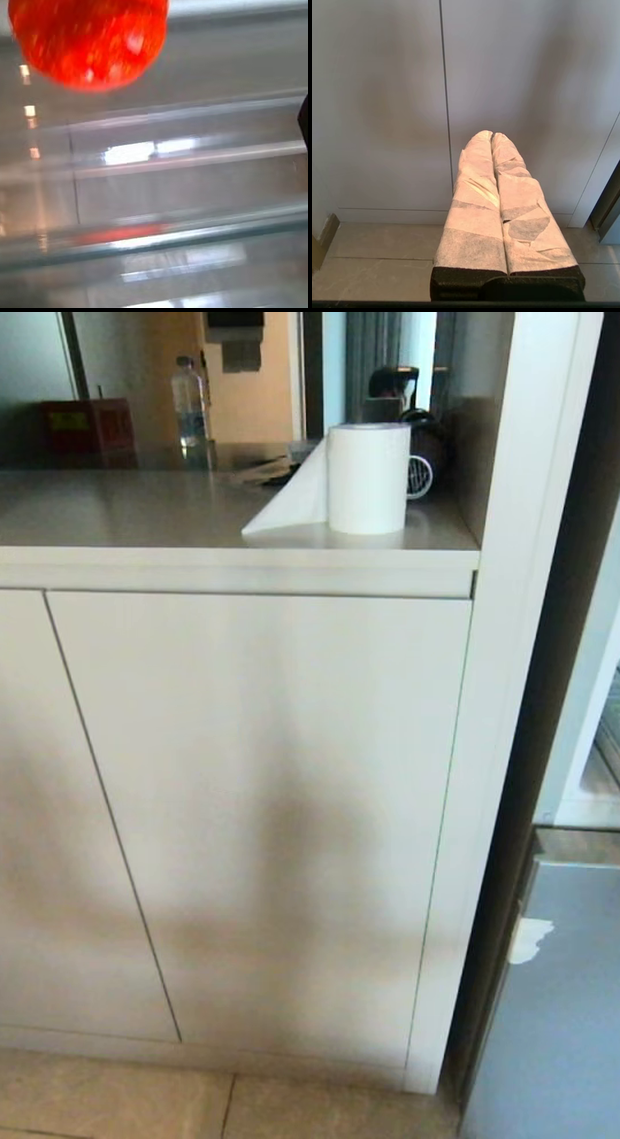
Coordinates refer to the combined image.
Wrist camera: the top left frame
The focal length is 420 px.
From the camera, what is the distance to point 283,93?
32.5cm

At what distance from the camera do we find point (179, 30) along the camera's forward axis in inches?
12.41

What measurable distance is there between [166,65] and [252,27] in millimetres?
71

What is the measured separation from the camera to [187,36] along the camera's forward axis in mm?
315

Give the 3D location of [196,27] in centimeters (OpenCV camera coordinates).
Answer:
(3.1, -9.4, 31.7)

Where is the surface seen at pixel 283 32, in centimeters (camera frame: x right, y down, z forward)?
(9.5, -9.1, 32.5)

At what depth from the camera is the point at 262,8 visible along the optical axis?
0.318 meters

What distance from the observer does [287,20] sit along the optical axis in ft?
1.067

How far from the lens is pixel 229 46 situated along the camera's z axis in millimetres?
319

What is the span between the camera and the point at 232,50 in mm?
320

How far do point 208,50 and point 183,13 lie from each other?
3.4 centimetres

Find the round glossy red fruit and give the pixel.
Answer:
(88, 2)

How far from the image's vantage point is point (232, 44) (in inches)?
12.59
